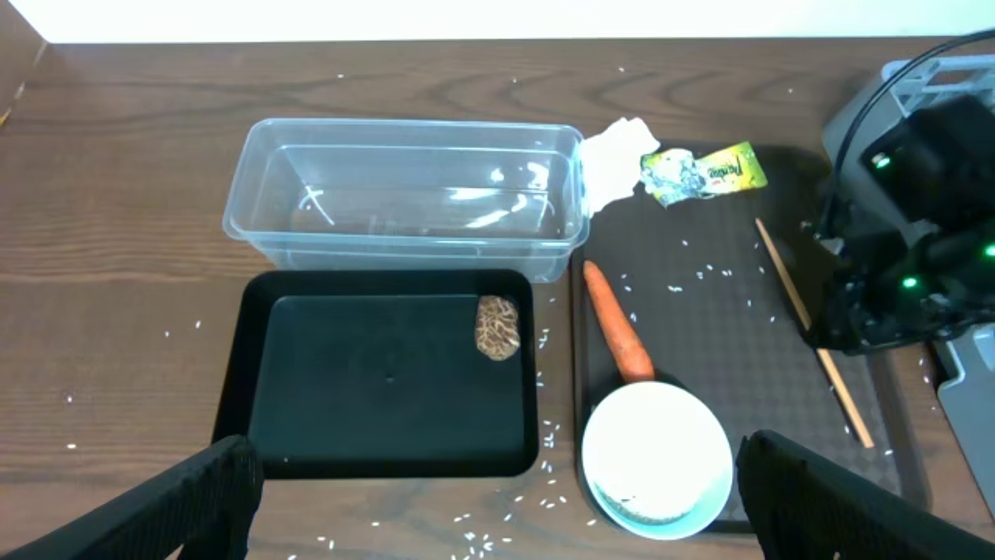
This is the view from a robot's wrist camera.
**Question:** how long the tray at (367, 395) in real life
**Answer:** 27.6 cm

**Question:** To pick up the tray at (367, 395), how wide is it across?
**Answer:** 18.7 cm

**Question:** How far does the camera sit from the tray at (367, 395)?
**Answer:** 46.7 cm

